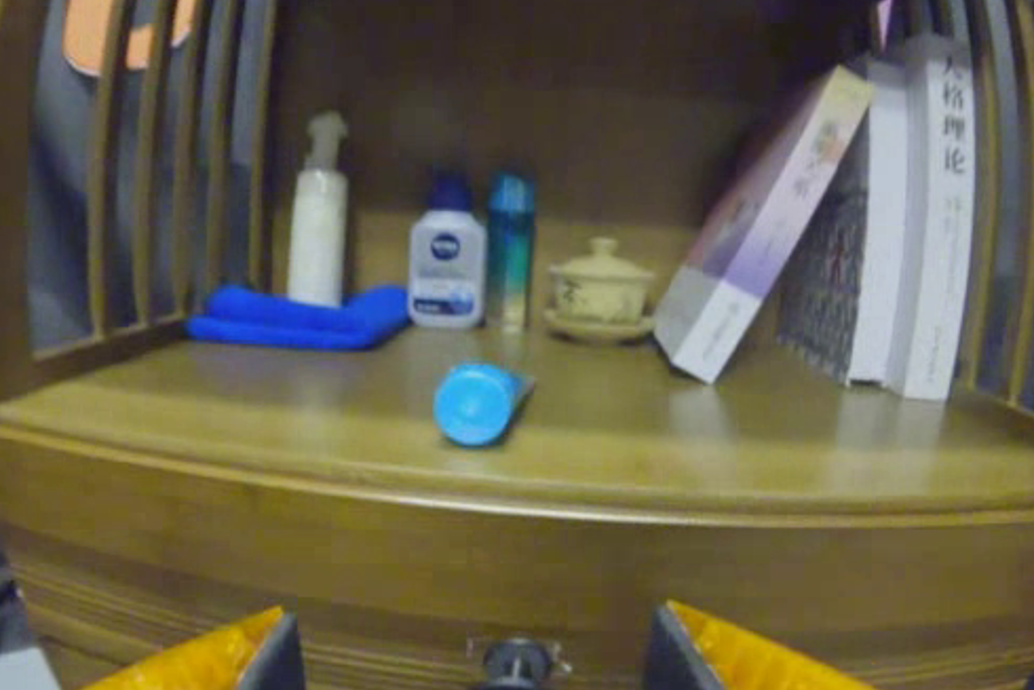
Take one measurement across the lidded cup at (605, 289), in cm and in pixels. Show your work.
Real size ~ 7.8 cm
Edges: (548, 287), (652, 292)
Apparent size = sqrt((652 - 548)**2 + (292 - 287)**2) = 104 px
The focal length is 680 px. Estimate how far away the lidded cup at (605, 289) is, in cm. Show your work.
Depth = focal length * real size / apparent size = 680 * 7.8 / 104 = 51.0 cm
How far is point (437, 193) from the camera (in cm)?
53.8
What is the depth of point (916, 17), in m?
0.392
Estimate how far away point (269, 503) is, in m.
0.249
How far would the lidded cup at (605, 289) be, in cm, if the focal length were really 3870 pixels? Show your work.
Depth = focal length * real size / apparent size = 3870 * 7.8 / 104 = 290.2 cm
